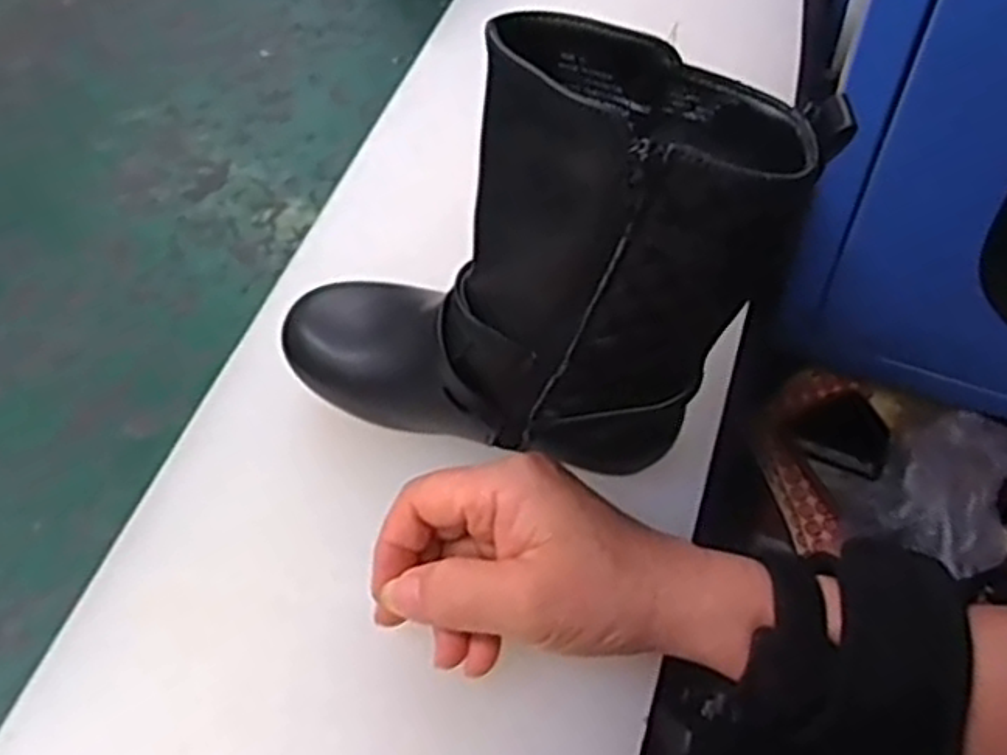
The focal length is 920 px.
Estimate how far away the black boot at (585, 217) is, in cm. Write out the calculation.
Edge pixels: (644, 33), (422, 435)
True size: about 17.8 cm
Apparent size = sqrt((644 - 422)^2 + (435 - 33)^2) = 459 px
Distance from the camera = focal length * true size / apparent size = 920 * 17.8 / 459 = 35.7 cm
